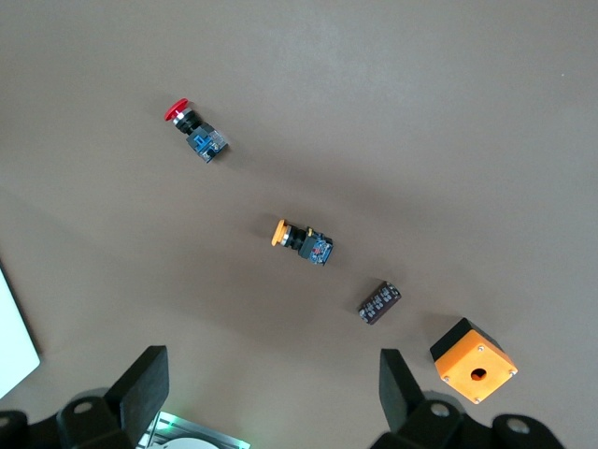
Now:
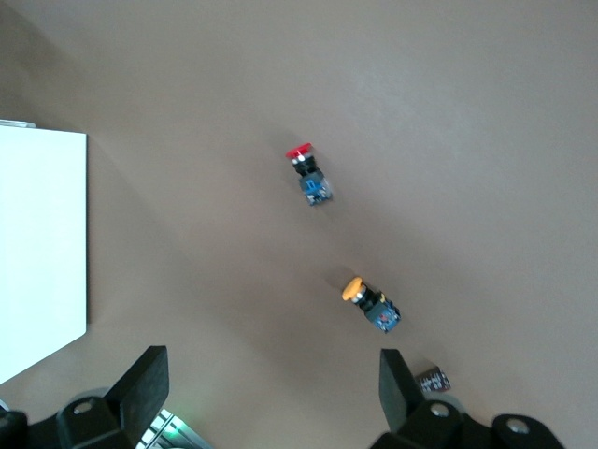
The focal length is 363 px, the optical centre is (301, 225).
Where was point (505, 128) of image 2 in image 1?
[373, 22]
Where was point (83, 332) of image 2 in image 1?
[38, 363]
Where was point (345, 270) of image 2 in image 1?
[268, 217]
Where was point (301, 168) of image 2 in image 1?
[184, 127]
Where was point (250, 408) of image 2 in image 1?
[228, 378]
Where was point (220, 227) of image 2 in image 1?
[132, 214]
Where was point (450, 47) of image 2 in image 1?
out of view
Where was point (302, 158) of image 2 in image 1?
[181, 116]
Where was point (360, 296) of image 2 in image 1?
[286, 236]
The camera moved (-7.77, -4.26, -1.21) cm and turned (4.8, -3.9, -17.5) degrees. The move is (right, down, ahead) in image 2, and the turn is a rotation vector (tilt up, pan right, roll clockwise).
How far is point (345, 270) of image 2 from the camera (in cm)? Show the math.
Same point in image 1: (268, 217)
Lens distortion: small
With the camera's turn undone = (268, 217) rotated by (-4.8, 3.9, 17.5) degrees = (292, 241)
Parallax in x = 292 − 345 = -53 px
Pixels from centre = 292 − 301 = -9 px
Depth = (focal length × move right − pixels from centre × move ahead) / parallax = (363 × (-7.77) − (-9) × (-1.21)) / (-53) = (-2820.51 − 10.89) / (-53) = -2831.4 / (-53) = 53.4 cm
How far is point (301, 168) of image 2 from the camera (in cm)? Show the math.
Same point in image 1: (184, 127)
Lens distortion: small
With the camera's turn undone = (184, 127) rotated by (-4.8, 3.9, 17.5) degrees = (241, 134)
Parallax in x = 241 − 301 = -60 px
Pixels from centre = 241 − 301 = -60 px
Depth = (focal length × move right − pixels from centre × move ahead) / parallax = (363 × (-7.77) − (-60) × (-1.21)) / (-60) = (-2820.51 − 72.6) / (-60) = -2893.11 / (-60) = 48.2 cm
